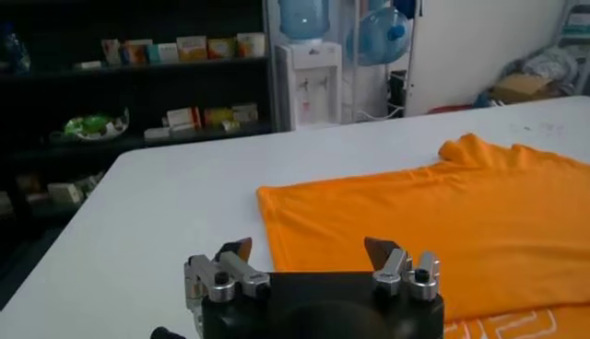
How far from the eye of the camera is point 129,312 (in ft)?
0.96

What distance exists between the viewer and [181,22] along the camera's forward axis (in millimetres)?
1625

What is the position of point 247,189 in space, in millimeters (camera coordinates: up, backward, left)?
(-27, -487, 81)

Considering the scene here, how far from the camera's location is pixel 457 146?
21.01 inches

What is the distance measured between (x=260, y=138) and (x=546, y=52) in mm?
2506

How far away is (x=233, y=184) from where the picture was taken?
0.50m

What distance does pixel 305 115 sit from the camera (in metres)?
1.68

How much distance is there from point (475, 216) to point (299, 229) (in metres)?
0.23

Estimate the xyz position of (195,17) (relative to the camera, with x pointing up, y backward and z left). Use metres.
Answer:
(0.840, -1.628, 0.552)

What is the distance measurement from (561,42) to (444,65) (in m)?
0.92

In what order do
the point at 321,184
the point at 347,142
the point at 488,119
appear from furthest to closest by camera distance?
the point at 488,119
the point at 347,142
the point at 321,184

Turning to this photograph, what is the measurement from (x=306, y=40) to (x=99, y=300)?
4.984 ft

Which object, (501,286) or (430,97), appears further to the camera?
(430,97)

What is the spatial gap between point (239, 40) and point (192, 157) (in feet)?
3.92

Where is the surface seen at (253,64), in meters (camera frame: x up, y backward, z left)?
(0.635, -1.775, 0.257)

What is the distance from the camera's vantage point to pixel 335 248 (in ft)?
1.16

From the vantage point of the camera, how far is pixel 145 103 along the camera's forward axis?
69.08 inches

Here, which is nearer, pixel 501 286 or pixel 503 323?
pixel 503 323

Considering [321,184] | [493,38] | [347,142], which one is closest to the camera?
[321,184]

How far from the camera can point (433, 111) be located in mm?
2253

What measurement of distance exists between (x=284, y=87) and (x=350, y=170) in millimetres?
1202

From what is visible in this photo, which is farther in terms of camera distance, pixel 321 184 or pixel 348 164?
pixel 348 164

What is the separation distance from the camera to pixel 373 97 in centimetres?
209.4
